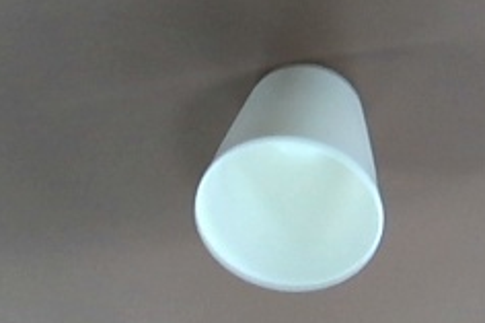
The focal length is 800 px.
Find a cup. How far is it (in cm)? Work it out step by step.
Position in the image: (266, 219)
Endpoints: (263, 77), (303, 291)
Size in pixels = √((303 − 263)² + (291 − 77)²) = 218 px
Physical size ≈ 9.8 cm
Distance = focal length × physical size / size in pixels = 800 × 9.8 / 218 = 36.0 cm
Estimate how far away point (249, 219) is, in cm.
35.4
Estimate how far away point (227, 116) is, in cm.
39.8
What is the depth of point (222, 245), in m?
0.335
